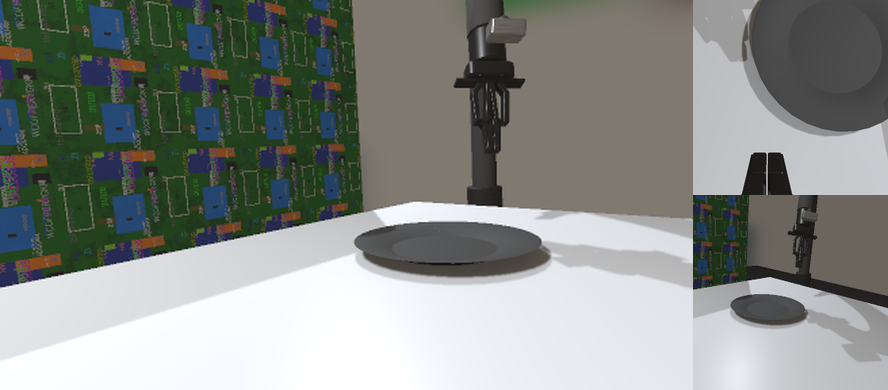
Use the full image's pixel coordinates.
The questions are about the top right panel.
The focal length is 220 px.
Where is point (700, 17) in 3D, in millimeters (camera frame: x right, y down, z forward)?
(-116, -104, 275)

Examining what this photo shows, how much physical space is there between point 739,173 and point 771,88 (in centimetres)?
10.7

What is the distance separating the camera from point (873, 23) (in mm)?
315

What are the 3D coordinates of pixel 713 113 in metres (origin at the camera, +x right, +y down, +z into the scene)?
(-0.094, 0.019, 0.264)

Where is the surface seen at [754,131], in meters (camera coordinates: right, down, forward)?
(-0.045, 0.042, 0.271)

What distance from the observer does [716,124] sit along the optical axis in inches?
10.38

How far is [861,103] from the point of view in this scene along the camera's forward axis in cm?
29.0

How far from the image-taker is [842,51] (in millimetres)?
301

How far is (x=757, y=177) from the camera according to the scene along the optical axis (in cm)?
12.7

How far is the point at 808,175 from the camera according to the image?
27.7 centimetres

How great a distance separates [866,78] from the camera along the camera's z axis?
0.993 feet

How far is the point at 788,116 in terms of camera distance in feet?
0.922

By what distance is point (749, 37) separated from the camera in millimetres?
284
